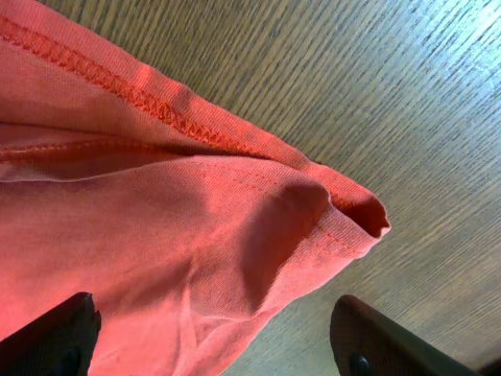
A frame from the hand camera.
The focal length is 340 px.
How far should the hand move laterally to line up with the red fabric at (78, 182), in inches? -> The TCP must translate sideways to align with the red fabric at (78, 182), by 2.0 in left.
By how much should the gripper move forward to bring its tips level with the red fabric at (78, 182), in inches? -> The forward distance from the fingertips along the tool axis to the red fabric at (78, 182) is 1.8 in.
